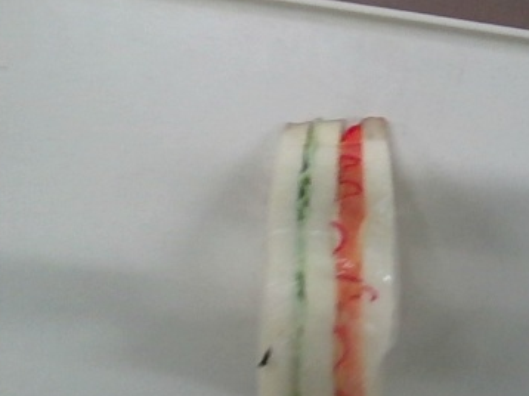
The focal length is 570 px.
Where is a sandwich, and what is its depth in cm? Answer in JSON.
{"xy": [331, 299], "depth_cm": 21.4}
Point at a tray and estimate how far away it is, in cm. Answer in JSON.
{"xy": [83, 166], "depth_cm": 27.0}
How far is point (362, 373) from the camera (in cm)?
20.9
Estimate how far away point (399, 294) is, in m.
0.29
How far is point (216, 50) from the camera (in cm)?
25.6
